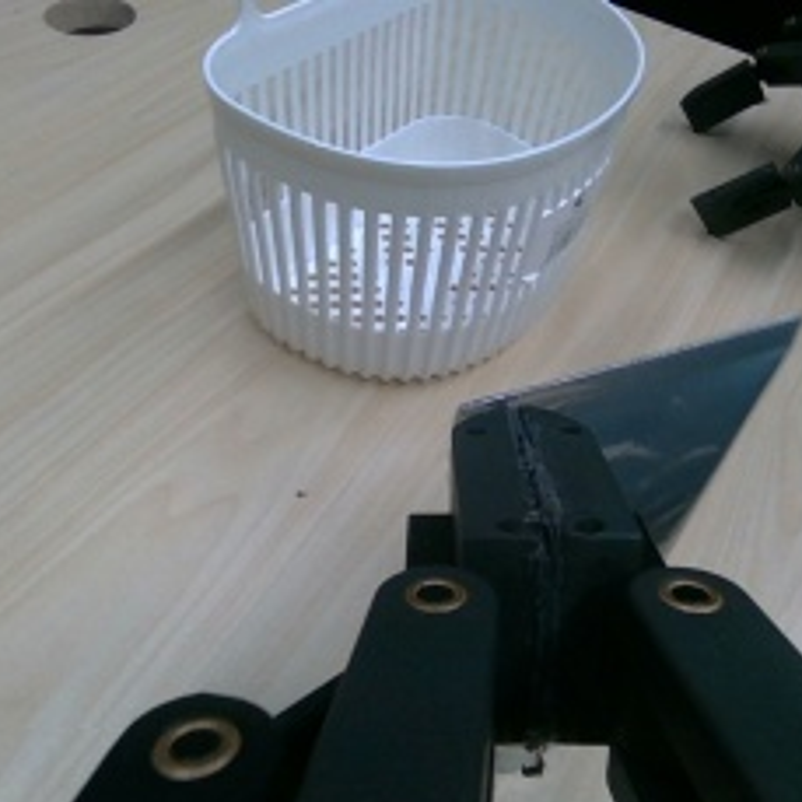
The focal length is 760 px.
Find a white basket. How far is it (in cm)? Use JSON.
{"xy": [418, 113], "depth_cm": 34.4}
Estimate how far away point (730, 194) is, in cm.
35.1
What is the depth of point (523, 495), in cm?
9.2
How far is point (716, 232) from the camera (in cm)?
36.5
